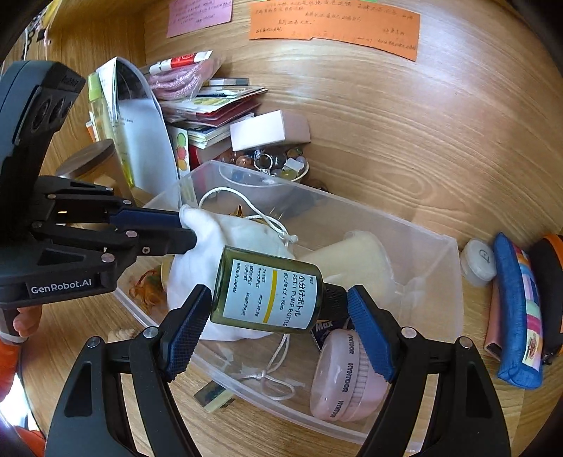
**Camera distance of the spot at (288, 145)?**
9.5 in

**From the camera, how far is the spot at (153, 177)?**
10.7 in

**Okay, how far behind the spot at (200, 173) does the spot at (266, 89) sit?**
1.3 in

**Report the depth value at the spot at (230, 54).**
8.9 in

**What's the distance to the spot at (251, 142) from the camera position?**
8.8 in

**What is the depth value of the spot at (277, 287)?**
3.7 in

**what is distance between the spot at (153, 177) and the spot at (230, 54)**
8.4 in

**Find the distance between the spot at (251, 142) and the spot at (288, 145).**
1.8 in

